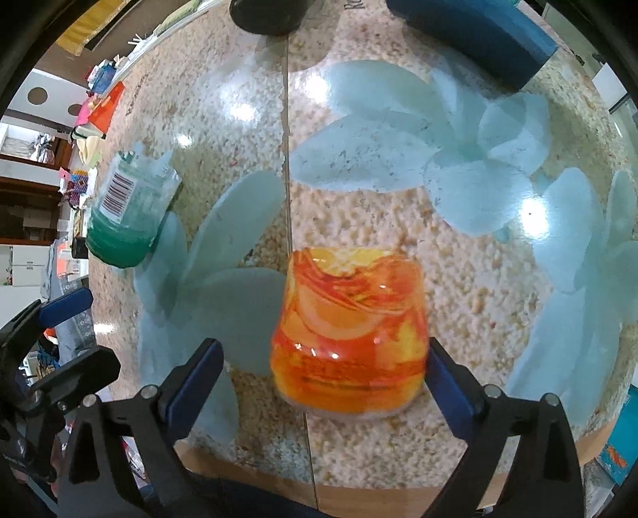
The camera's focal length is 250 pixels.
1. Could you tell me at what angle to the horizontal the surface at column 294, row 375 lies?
17°
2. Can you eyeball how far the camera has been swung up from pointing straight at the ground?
16°
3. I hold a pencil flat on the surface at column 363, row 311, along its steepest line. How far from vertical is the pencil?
71°
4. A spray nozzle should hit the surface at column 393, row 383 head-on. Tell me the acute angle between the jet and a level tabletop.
52°
